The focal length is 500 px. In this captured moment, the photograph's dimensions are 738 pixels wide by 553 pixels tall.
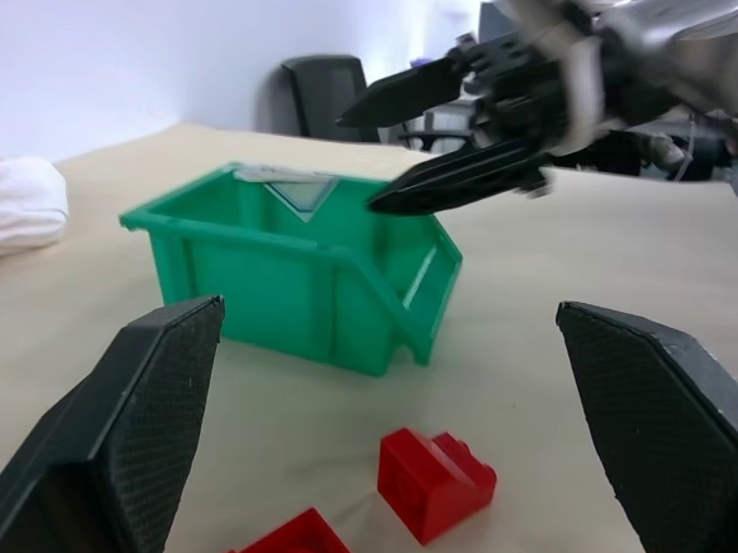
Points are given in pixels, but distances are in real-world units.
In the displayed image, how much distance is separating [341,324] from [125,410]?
0.196 metres

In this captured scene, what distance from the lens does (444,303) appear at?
298 millimetres

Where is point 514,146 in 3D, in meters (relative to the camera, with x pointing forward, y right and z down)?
(0.236, 0.069, -0.062)

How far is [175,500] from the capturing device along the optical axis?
0.242 ft

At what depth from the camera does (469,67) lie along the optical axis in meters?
0.262

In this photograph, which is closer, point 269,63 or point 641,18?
point 641,18

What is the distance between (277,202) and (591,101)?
0.686 ft

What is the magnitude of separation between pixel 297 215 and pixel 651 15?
0.766 ft

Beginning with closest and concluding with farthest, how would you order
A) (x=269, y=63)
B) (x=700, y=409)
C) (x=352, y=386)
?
(x=700, y=409) → (x=352, y=386) → (x=269, y=63)

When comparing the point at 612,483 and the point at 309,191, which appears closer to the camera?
the point at 612,483

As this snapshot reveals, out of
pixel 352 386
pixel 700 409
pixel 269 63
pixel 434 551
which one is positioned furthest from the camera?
pixel 269 63

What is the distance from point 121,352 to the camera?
69 mm

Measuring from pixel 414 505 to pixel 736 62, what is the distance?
250 mm

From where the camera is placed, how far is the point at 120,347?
70 millimetres

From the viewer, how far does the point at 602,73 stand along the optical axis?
23.5 centimetres

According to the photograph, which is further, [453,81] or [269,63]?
[269,63]

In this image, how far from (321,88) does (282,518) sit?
0.942 meters

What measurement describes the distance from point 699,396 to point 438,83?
243 millimetres

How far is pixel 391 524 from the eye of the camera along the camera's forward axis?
0.608 feet

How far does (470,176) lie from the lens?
238 mm

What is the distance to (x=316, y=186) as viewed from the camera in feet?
1.113

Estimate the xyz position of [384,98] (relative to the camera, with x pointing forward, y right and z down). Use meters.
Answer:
(0.281, 0.008, -0.100)

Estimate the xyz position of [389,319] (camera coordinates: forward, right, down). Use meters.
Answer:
(0.243, 0.010, 0.021)
